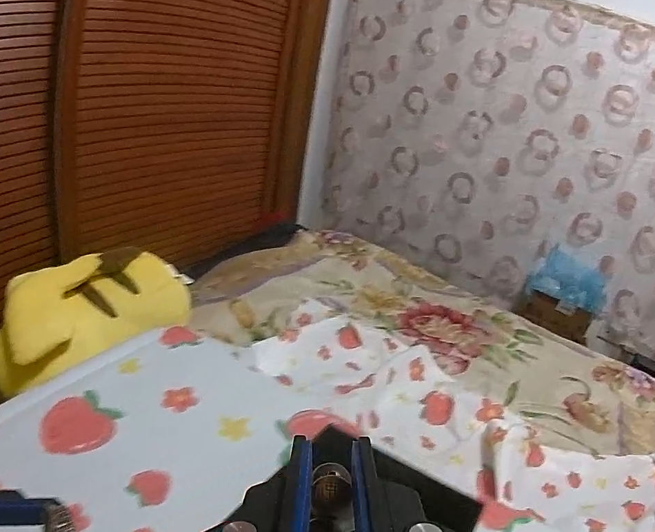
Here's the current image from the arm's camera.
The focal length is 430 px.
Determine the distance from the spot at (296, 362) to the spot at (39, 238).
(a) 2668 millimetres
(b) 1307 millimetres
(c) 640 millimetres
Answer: c
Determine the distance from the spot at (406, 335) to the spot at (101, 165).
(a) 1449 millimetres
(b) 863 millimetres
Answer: b
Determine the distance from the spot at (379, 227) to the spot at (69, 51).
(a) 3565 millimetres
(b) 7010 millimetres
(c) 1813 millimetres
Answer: c
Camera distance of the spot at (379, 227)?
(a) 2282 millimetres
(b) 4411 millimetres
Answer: a
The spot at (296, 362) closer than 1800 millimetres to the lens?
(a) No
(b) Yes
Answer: b
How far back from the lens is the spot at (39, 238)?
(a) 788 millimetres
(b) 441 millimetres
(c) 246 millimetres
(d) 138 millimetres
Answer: a
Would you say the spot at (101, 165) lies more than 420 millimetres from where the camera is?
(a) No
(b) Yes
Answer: b
